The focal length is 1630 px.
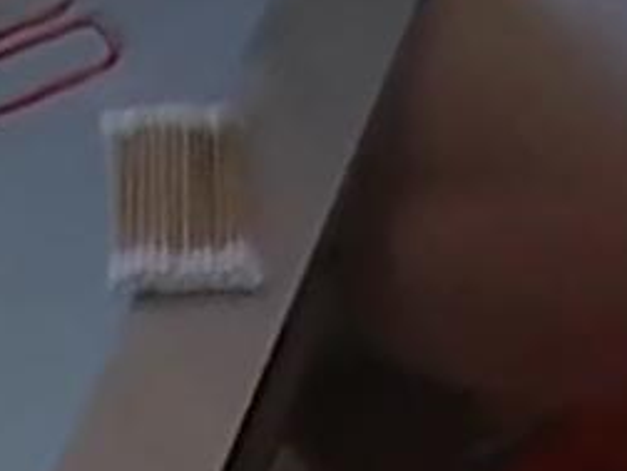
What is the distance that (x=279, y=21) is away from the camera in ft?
2.150

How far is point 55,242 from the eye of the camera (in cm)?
60.6

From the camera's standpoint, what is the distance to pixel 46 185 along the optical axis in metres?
0.618

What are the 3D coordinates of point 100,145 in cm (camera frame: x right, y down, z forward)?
(-8.1, -3.4, 62.1)

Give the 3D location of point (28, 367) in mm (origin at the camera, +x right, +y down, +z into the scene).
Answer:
(-104, 48, 590)

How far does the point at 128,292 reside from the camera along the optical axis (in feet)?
1.960

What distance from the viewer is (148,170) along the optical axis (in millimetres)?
614

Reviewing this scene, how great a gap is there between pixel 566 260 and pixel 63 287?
33.9cm

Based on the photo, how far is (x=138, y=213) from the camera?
608mm

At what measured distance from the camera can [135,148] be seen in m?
0.618

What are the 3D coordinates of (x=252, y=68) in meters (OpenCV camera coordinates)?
(-0.024, -0.065, 0.643)

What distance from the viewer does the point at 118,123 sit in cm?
62.1

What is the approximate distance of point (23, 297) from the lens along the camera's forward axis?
0.601m
